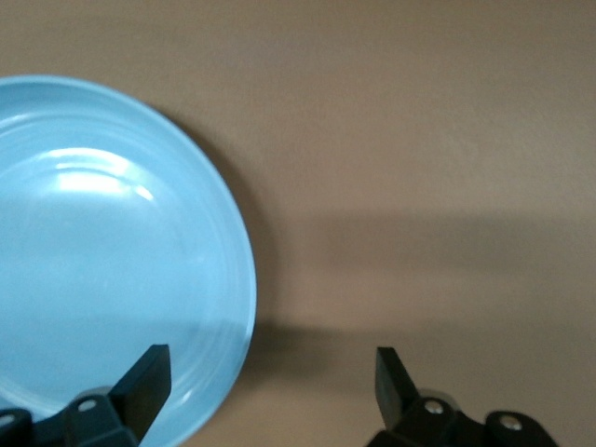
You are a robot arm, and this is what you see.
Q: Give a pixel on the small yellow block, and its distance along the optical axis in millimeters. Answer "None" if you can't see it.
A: None
